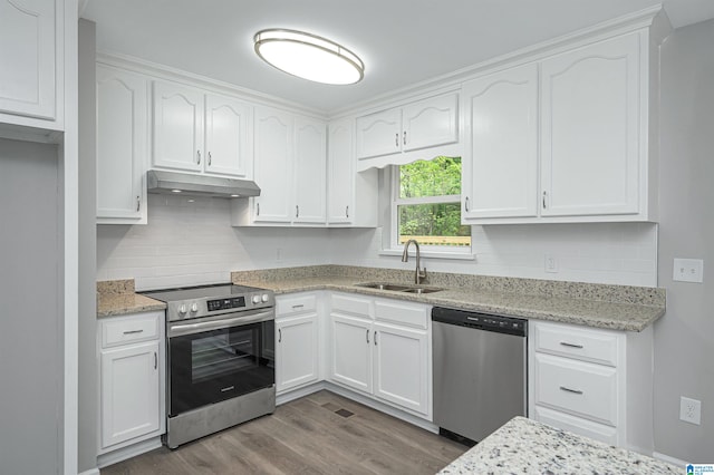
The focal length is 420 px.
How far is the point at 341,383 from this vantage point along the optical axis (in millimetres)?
3496

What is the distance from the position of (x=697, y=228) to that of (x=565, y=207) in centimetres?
68

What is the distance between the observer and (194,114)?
10.3ft

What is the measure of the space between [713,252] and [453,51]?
1.88 m

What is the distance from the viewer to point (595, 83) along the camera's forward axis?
7.94 feet

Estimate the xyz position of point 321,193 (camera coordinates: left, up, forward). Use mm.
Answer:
(334, 419, 4035)

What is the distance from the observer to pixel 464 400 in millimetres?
2670

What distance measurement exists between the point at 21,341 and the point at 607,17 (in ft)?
11.1

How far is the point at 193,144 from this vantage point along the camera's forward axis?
313cm

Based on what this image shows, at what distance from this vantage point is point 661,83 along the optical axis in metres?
2.47

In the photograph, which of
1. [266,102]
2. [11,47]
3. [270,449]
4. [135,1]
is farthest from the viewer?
[266,102]

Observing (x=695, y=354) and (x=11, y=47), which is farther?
(x=695, y=354)

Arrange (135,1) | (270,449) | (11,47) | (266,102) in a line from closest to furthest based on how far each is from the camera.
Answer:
(11,47)
(135,1)
(270,449)
(266,102)

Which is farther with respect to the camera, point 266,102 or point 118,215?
point 266,102

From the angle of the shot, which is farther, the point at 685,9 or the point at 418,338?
the point at 418,338

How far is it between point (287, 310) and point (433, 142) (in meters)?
1.74

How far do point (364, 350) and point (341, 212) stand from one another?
51.4 inches

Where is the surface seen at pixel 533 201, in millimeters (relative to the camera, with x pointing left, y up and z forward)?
(-1115, 229, 2678)

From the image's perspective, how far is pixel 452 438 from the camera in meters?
2.80

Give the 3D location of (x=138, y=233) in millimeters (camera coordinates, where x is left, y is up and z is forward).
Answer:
(1614, 29, 3143)

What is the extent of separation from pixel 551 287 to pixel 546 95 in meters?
1.25

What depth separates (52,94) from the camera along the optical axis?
74.1 inches

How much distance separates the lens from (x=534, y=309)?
241 cm
